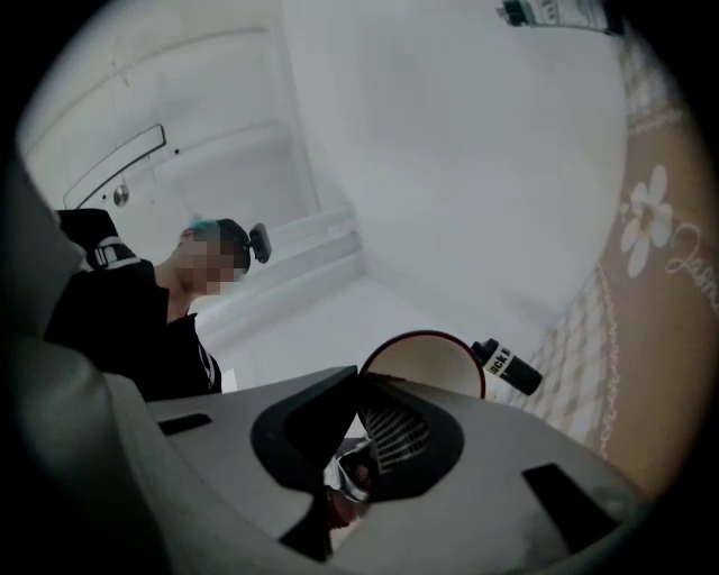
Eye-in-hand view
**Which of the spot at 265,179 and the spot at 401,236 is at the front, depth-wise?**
The spot at 401,236 is the nearer one.

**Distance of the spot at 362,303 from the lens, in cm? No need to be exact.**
Around 105 centimetres.

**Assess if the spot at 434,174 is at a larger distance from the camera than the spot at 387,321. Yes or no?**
no

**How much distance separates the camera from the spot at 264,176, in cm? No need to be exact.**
Maybe 137 centimetres.

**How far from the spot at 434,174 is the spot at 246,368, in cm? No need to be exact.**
It's about 129 centimetres.

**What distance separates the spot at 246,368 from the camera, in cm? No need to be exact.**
Roughly 80 centimetres.

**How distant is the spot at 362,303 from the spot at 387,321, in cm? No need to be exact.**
Approximately 21 centimetres.

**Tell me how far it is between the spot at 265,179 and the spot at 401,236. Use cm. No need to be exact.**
Looks like 152 centimetres.

